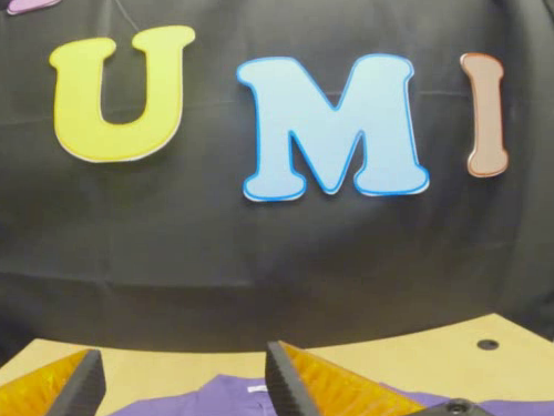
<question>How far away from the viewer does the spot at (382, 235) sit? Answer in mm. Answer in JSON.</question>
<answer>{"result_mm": 749}</answer>
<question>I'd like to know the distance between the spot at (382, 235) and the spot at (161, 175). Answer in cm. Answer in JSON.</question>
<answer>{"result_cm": 49.4}</answer>
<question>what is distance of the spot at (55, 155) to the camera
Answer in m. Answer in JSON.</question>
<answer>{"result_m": 0.679}</answer>
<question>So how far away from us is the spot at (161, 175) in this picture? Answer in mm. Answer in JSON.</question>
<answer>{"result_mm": 698}</answer>
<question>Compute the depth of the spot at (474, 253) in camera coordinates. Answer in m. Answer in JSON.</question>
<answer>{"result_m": 0.809}</answer>
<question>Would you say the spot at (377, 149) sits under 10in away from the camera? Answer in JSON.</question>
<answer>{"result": false}</answer>
